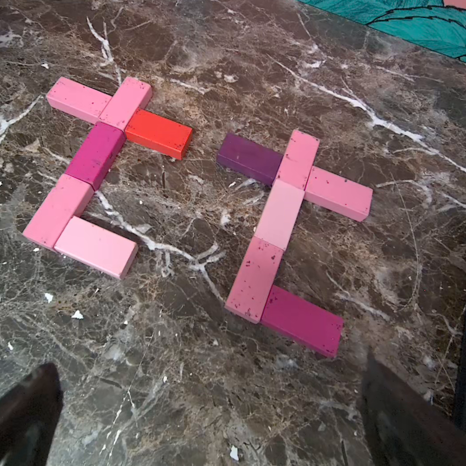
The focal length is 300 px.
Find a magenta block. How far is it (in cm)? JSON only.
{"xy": [92, 161], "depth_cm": 27.6}
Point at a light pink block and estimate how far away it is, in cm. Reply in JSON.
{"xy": [89, 243], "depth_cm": 24.8}
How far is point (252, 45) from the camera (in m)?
0.37
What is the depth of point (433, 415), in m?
0.07
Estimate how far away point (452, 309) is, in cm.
26.1
